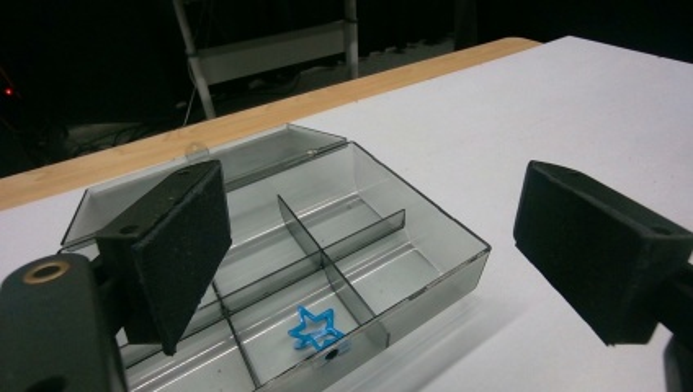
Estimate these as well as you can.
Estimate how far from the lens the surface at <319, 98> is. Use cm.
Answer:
45.1
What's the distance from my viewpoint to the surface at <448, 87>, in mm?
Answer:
426
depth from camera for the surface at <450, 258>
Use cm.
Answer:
20.1
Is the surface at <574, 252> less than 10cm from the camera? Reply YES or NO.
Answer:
YES
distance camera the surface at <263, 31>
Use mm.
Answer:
1989
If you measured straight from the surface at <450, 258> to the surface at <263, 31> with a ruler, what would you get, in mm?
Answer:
2097
